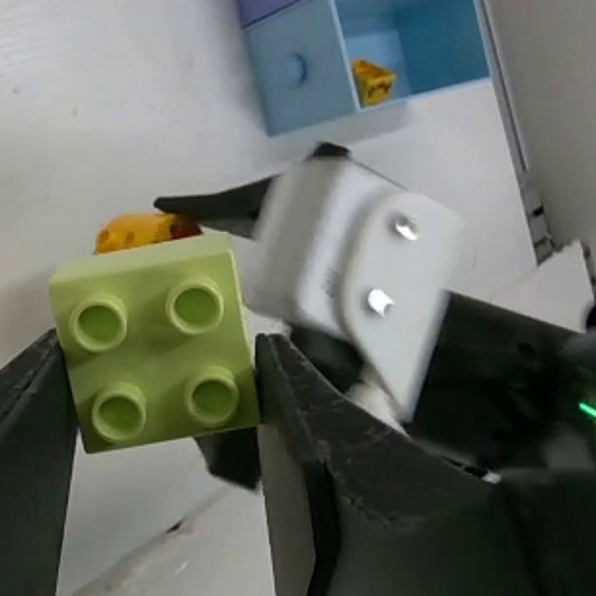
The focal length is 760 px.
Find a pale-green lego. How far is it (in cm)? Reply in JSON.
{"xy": [152, 314], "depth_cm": 13.1}
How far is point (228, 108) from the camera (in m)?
0.488
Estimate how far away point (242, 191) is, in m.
0.292
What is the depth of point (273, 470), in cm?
11.0
